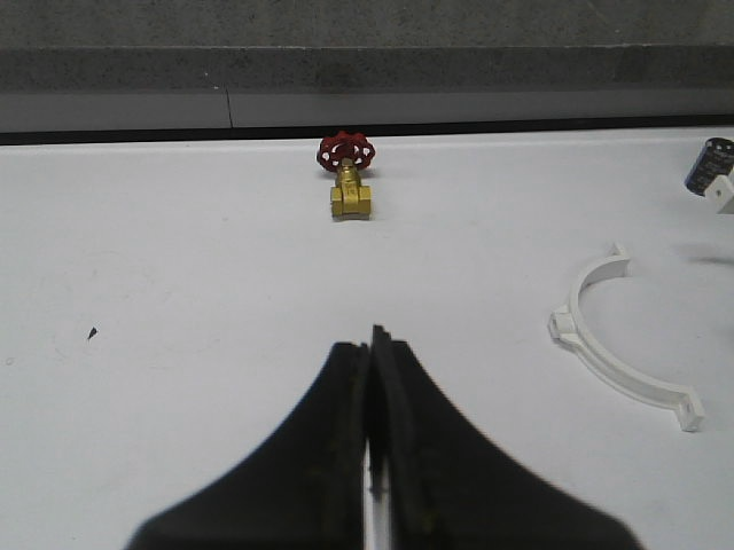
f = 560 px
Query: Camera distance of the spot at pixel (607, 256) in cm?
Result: 46.2 cm
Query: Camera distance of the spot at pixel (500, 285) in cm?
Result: 43.6 cm
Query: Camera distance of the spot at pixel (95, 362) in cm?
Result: 37.4 cm
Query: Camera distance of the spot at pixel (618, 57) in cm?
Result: 53.1 cm
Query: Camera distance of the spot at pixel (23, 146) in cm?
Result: 53.8 cm
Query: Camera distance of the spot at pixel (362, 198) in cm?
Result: 47.1 cm
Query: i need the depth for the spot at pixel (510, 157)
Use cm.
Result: 55.3 cm
